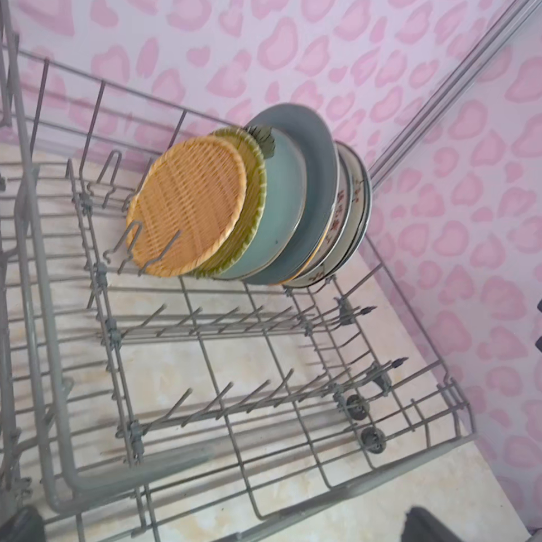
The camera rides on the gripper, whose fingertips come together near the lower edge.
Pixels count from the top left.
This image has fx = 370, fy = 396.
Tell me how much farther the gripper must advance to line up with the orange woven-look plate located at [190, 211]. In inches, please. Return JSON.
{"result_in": 15.0}

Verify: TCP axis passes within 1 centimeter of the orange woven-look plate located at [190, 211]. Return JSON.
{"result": false}

